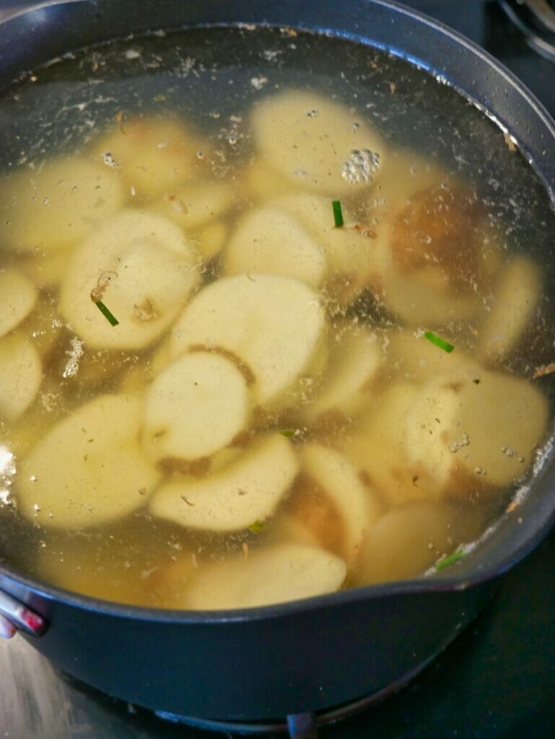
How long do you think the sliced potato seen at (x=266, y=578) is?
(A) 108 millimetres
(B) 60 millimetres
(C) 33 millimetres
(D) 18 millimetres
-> B
